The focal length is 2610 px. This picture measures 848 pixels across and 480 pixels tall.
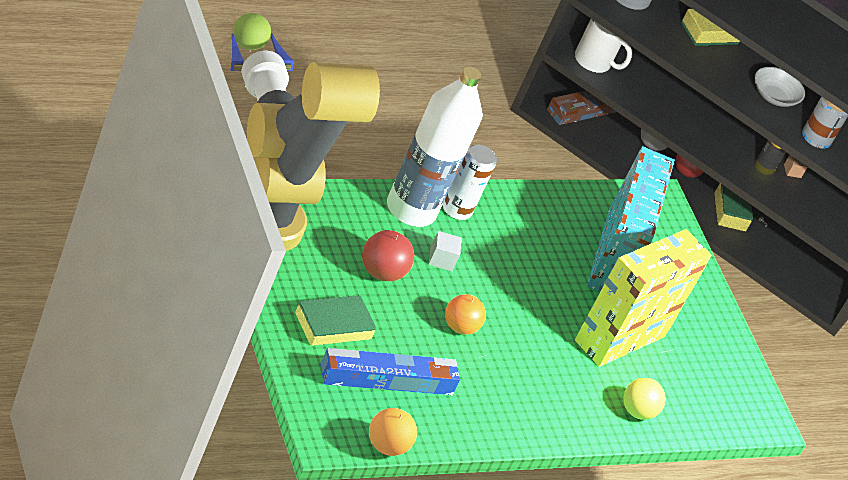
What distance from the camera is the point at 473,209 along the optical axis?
14.256ft

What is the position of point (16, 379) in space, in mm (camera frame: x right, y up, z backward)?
(-723, -247, -4623)

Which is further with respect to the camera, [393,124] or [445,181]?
[393,124]

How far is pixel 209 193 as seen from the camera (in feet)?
11.99

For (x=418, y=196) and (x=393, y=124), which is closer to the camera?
(x=418, y=196)

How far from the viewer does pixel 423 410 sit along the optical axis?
402.8 cm

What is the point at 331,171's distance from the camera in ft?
17.25

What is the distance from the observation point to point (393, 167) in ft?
17.47

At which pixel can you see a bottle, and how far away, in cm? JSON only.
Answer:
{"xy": [437, 151], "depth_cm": 419.2}

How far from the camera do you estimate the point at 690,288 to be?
4228mm

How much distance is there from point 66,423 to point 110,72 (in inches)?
46.34

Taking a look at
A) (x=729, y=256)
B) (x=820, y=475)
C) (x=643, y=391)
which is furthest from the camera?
(x=729, y=256)

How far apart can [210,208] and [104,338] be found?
0.52 meters

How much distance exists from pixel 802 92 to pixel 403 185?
1338 mm

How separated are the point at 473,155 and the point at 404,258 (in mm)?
234

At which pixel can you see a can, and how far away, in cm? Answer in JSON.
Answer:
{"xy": [469, 182], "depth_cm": 428.9}

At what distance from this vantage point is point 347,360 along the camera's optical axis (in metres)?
3.99

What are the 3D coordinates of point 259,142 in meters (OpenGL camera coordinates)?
(-0.255, 0.151, -4.043)

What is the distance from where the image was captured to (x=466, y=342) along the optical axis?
4.16m
